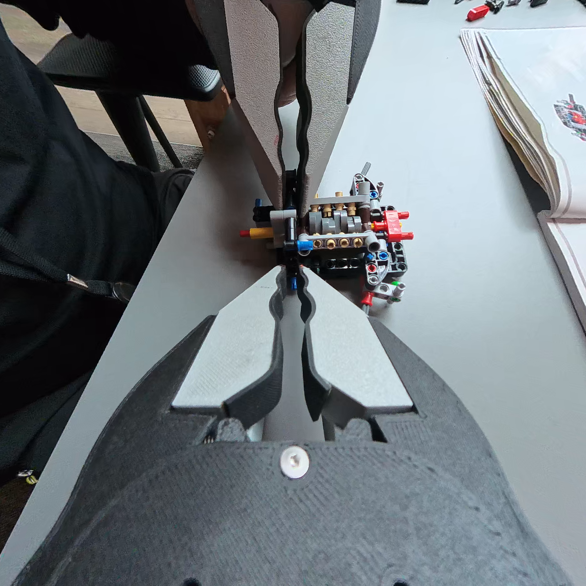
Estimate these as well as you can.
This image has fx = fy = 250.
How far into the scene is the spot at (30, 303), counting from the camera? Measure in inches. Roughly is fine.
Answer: 7 in
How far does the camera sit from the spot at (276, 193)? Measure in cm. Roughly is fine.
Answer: 15 cm
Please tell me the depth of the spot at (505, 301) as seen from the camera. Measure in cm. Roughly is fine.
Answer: 16 cm
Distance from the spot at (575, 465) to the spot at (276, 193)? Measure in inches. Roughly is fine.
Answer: 9 in
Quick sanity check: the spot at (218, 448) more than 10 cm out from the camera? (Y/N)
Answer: N
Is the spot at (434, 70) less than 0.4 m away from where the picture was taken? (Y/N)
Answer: Y
